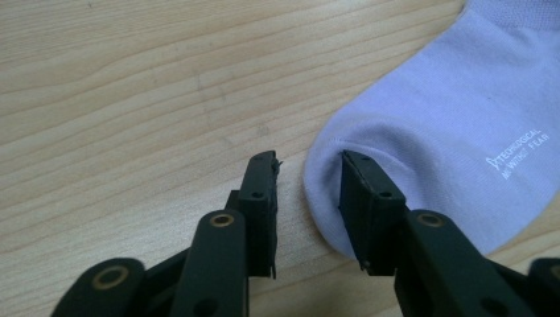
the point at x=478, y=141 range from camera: 0.119 m.
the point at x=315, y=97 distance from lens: 0.128 m.
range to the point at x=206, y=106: 0.124 m.
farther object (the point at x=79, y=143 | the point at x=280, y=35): The point at x=280, y=35.
